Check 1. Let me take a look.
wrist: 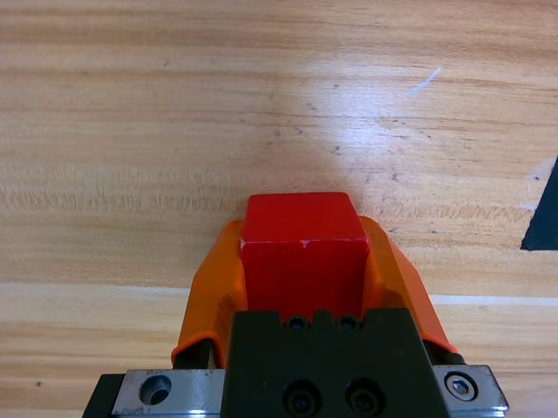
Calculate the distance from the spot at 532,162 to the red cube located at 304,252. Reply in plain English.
From the spot at 532,162 to the red cube located at 304,252 it is 10 cm.
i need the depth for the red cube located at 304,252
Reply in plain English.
The red cube located at 304,252 lies at roughly 11 cm from the camera.
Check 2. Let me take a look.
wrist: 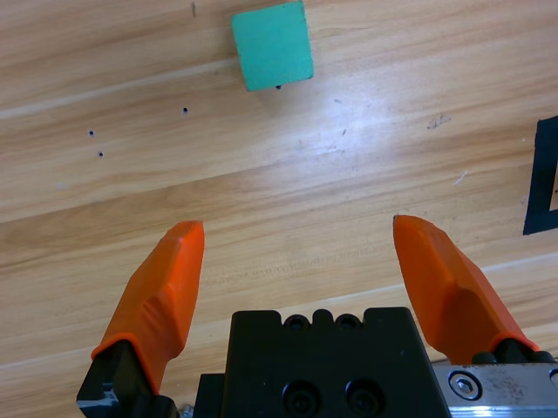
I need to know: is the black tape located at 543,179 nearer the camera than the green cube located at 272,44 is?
No
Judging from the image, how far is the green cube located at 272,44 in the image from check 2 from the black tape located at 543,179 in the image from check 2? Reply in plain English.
The estimated distance from the black tape located at 543,179 in the image from check 2 to the green cube located at 272,44 in the image from check 2 is 25 cm.
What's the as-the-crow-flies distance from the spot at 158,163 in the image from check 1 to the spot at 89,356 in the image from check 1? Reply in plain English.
The distance separating the spot at 158,163 in the image from check 1 and the spot at 89,356 in the image from check 1 is roughly 12 cm.
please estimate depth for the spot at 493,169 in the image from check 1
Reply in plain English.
The estimated depth of the spot at 493,169 in the image from check 1 from the camera is 14 cm.
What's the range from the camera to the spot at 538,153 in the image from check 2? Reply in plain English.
From the lens, the spot at 538,153 in the image from check 2 is about 27 cm away.
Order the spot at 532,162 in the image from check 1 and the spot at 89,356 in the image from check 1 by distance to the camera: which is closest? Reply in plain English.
From the camera's viewpoint, the closer of the spot at 532,162 in the image from check 1 and the spot at 89,356 in the image from check 1 is the spot at 532,162 in the image from check 1.
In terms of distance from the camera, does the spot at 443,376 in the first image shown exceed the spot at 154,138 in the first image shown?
No
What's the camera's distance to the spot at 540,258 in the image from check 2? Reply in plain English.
Along the camera's viewing axis, the spot at 540,258 in the image from check 2 is 32 cm out.
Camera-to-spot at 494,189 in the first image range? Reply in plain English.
The spot at 494,189 in the first image is at a depth of 14 cm.
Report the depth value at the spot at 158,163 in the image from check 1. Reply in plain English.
In camera coordinates, the spot at 158,163 in the image from check 1 has a depth of 14 cm.
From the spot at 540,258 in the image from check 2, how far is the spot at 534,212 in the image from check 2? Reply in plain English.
A string stretched from the spot at 540,258 in the image from check 2 to the spot at 534,212 in the image from check 2 would measure 5 cm.
